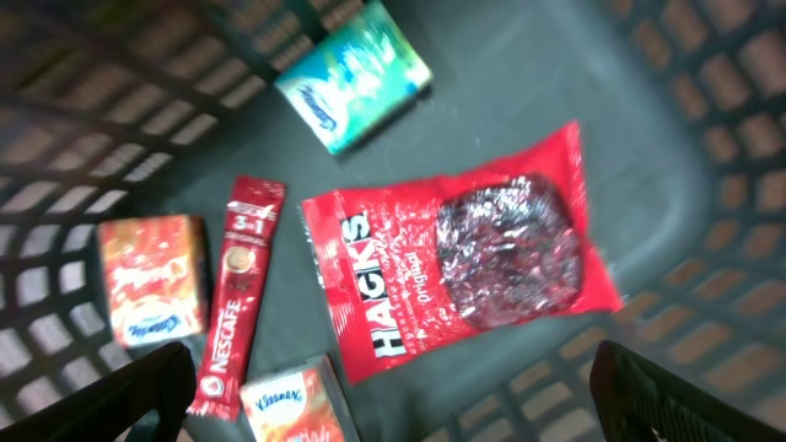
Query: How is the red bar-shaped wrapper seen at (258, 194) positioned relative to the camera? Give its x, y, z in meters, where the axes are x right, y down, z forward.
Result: (-0.085, -0.017, 0.251)
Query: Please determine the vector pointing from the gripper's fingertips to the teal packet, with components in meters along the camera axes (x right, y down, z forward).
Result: (-0.015, -0.116, 0.125)
